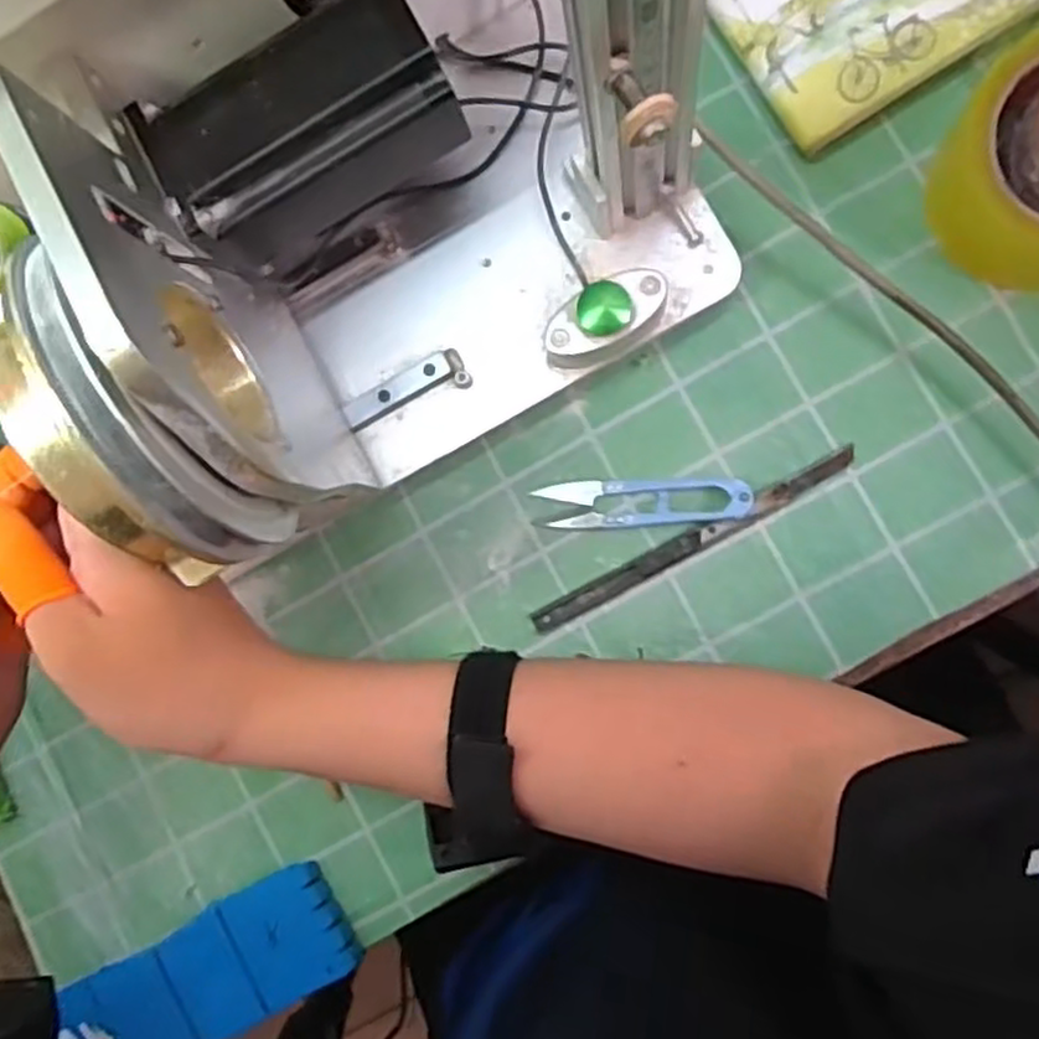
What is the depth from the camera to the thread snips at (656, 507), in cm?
40.8
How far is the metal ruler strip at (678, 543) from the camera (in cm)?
40.7
